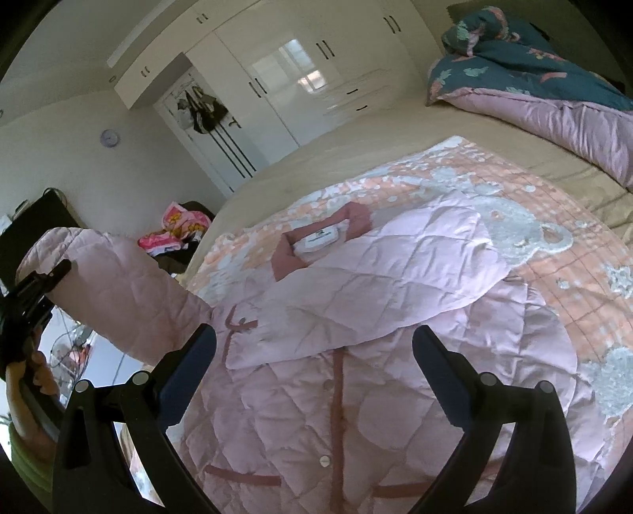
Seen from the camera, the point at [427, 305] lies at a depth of 10 inches.
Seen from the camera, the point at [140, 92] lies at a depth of 71 inches.
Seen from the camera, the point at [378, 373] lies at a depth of 10 inches.
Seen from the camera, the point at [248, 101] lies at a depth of 82 inches.
